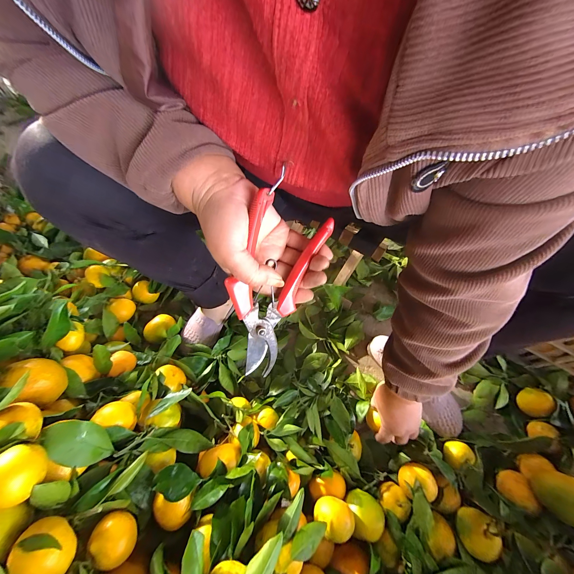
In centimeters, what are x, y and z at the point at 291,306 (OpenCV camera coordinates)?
(0.5, 2.0, 25.6)

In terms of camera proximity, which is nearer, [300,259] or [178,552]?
[300,259]

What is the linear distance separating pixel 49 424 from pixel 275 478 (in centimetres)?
31.9

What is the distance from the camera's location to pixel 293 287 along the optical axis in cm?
25.1

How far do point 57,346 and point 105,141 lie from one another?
1.237 ft

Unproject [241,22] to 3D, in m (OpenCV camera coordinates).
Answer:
(-0.028, -0.162, 0.153)

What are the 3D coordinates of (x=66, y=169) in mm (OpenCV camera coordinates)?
(-210, -112, 238)

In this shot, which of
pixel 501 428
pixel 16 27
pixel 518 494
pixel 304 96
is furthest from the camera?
pixel 501 428

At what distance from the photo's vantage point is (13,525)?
246mm

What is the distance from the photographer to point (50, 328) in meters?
0.39

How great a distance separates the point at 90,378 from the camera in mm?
419

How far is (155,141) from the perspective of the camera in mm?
199

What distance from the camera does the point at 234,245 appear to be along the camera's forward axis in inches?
8.16

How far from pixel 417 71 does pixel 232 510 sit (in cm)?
47.7

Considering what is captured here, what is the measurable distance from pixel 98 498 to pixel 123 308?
0.38m

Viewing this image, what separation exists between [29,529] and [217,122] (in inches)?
16.61

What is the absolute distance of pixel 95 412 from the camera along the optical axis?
1.193 ft

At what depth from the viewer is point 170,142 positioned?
0.658 ft

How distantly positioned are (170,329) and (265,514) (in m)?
0.38

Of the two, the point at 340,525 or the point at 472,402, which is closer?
the point at 340,525

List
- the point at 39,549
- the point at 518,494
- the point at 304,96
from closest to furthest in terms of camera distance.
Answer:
the point at 304,96 < the point at 39,549 < the point at 518,494

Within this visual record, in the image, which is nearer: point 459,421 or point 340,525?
point 340,525

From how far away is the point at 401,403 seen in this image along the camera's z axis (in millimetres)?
411
